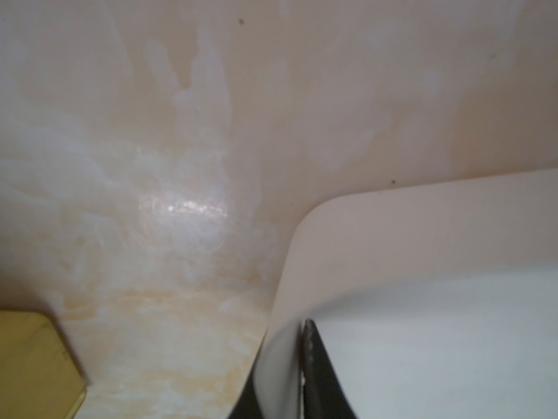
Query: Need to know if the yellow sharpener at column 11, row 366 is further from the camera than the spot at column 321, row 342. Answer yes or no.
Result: Yes
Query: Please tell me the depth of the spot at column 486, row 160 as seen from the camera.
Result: Close to 6.6 centimeters.
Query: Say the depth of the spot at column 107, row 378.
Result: 12.7 centimeters from the camera.
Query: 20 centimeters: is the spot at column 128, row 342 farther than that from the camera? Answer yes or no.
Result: No
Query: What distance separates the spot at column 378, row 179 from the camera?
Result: 7.1 centimeters.
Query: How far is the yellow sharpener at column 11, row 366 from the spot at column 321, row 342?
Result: They're about 11.1 centimeters apart.
